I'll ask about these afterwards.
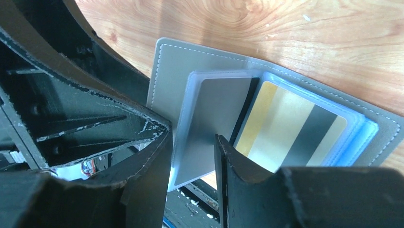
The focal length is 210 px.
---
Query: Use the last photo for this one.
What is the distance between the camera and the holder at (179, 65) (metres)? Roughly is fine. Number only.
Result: 0.13
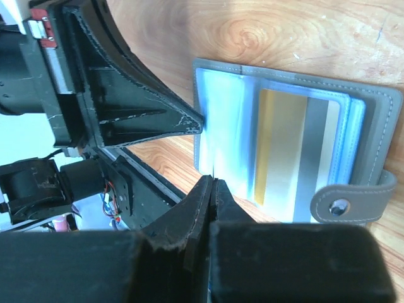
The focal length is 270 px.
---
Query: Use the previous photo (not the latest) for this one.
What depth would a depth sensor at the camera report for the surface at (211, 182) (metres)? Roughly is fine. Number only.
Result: 0.21
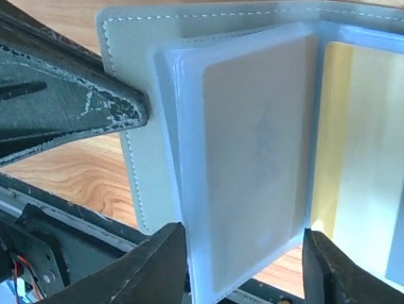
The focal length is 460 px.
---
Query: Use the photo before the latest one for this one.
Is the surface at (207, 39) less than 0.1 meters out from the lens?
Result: no
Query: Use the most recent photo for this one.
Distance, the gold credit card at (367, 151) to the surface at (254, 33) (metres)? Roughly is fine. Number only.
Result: 0.06
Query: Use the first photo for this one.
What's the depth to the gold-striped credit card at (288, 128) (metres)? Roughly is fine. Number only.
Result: 0.14
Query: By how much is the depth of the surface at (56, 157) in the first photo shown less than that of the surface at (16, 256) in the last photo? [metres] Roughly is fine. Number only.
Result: 0.31
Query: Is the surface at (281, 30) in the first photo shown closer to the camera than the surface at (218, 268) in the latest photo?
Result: yes
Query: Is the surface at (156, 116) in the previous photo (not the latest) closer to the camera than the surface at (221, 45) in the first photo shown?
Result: no
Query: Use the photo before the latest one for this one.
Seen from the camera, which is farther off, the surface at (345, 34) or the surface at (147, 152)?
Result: surface at (147, 152)
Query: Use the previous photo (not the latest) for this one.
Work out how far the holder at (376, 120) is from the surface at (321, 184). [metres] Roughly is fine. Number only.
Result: 0.05
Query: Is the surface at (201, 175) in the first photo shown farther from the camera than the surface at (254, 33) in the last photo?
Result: yes
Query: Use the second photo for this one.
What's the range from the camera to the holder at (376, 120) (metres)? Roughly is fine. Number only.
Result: 0.13
